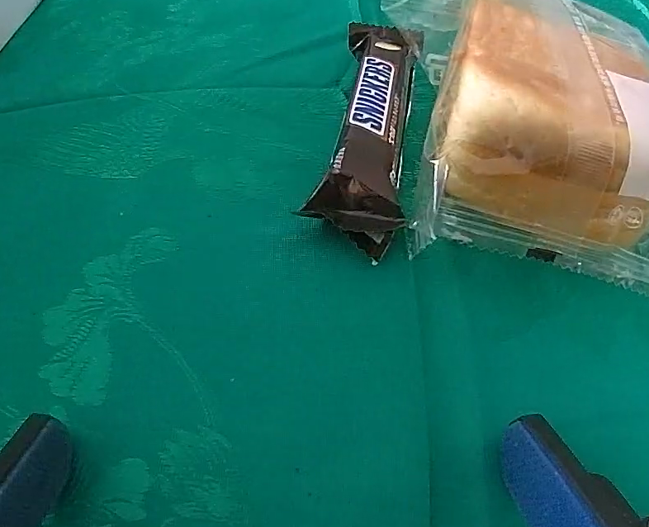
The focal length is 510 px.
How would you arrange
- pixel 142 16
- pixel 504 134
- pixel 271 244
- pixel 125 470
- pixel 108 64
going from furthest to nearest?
pixel 142 16
pixel 108 64
pixel 271 244
pixel 504 134
pixel 125 470

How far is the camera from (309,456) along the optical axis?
0.353ft

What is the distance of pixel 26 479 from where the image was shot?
0.079m

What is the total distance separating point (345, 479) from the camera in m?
0.105

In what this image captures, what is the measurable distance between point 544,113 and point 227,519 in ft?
0.402

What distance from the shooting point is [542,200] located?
127 mm

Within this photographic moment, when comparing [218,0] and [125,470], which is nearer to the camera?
[125,470]

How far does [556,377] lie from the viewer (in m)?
0.122

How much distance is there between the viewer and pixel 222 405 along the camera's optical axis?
0.373 ft

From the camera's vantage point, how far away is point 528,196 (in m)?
0.128

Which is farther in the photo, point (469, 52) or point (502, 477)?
point (469, 52)

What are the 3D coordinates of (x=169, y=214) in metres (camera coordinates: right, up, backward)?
(-0.046, 0.015, -0.148)

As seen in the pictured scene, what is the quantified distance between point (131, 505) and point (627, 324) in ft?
0.469

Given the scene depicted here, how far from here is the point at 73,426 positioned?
0.107 m

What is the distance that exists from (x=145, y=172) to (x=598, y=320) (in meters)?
0.149

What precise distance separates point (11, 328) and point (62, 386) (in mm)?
26

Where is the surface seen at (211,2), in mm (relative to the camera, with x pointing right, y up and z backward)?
(-57, 138, -239)

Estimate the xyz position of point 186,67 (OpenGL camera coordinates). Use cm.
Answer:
(-5.7, 8.3, -19.9)

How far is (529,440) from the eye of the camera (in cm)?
9.7

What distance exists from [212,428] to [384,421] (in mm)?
40

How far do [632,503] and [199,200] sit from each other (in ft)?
0.494

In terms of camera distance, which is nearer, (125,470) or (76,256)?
(125,470)

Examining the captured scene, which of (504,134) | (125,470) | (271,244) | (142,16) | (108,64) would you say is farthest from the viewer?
(142,16)
